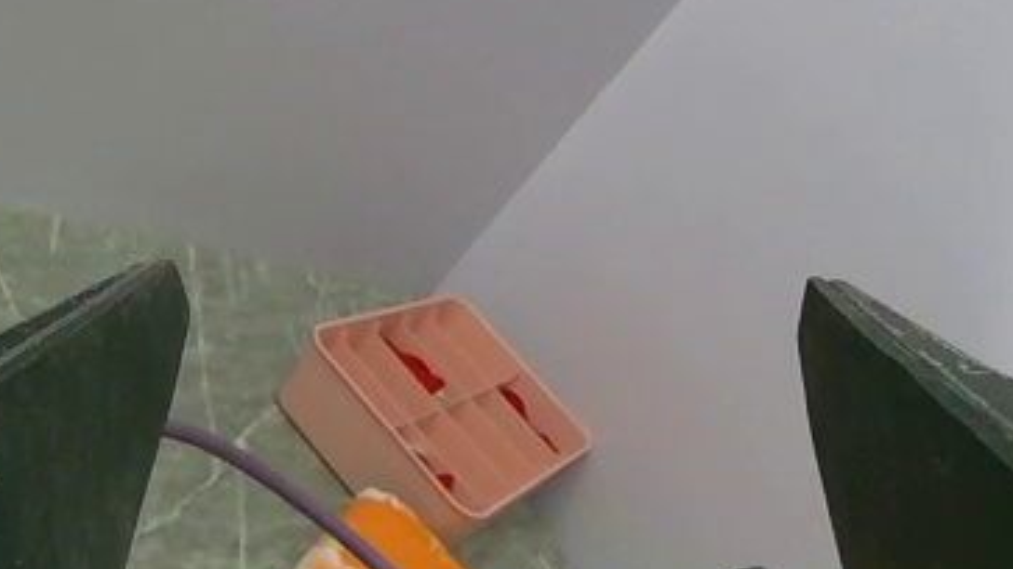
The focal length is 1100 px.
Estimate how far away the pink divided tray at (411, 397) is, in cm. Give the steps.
Actual size: about 23.9 cm
Edges: (342, 321), (510, 504)
Size in the image = sqrt((510 - 342)^2 + (504 - 321)^2) = 248 px
Depth = focal length * actual size / size in the image = 1100 * 23.9 / 248 = 106.0 cm
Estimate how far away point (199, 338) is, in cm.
103.8
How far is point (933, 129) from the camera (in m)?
1.08
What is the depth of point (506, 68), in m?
1.22
